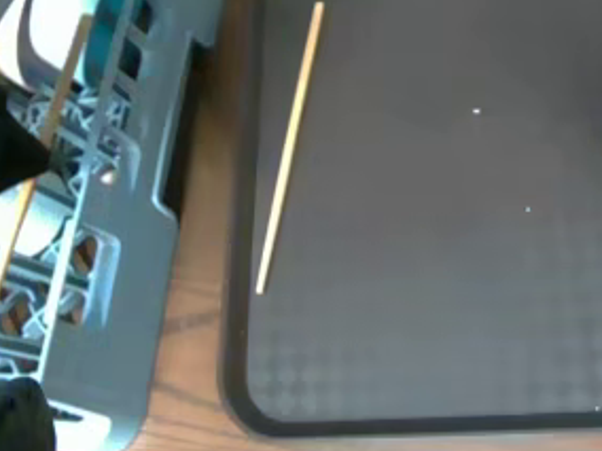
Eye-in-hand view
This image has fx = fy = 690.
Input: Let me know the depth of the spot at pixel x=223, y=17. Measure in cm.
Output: 59.5
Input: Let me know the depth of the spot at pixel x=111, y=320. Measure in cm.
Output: 47.7
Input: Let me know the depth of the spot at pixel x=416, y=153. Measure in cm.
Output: 48.1
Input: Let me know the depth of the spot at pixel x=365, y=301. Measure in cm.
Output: 46.3
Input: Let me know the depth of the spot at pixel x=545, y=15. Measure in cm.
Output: 47.4
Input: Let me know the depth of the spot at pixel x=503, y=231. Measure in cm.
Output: 43.9
